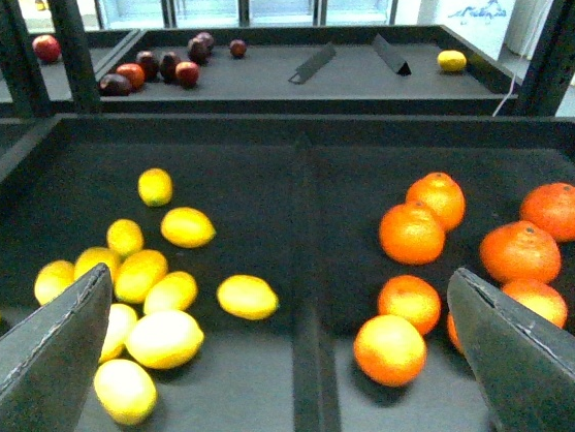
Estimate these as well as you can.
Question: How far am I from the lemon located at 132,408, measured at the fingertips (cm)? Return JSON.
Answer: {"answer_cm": 38.3}

